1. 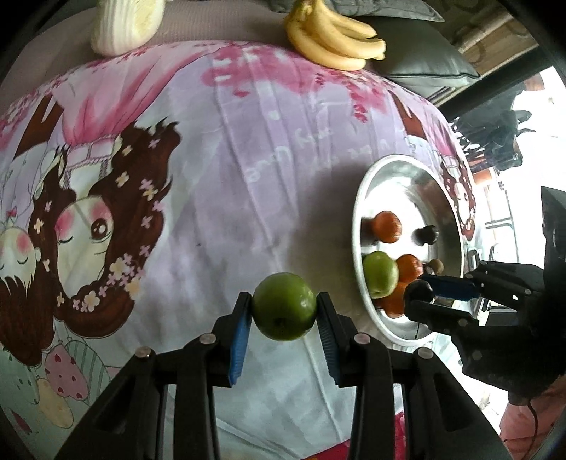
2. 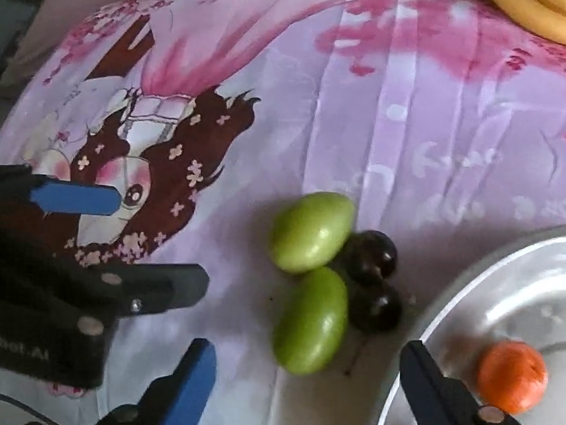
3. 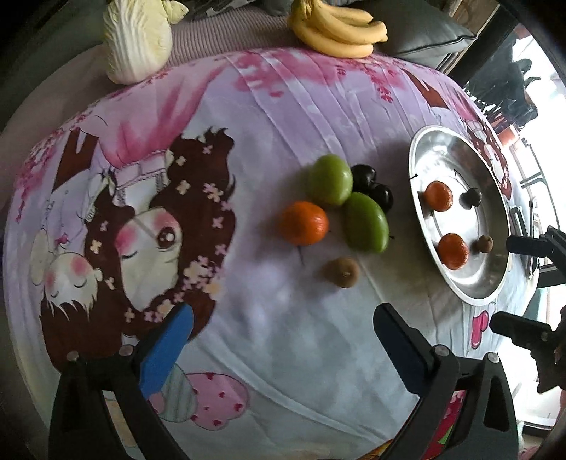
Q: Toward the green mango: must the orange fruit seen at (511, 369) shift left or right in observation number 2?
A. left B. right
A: A
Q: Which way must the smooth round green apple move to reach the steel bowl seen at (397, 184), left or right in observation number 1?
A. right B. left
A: A
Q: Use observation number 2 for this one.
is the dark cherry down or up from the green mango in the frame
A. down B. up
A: B
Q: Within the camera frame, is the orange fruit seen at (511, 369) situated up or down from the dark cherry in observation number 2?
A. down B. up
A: A
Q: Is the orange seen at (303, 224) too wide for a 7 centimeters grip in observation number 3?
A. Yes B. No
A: B
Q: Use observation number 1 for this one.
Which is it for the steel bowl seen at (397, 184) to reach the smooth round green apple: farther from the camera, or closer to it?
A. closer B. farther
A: A
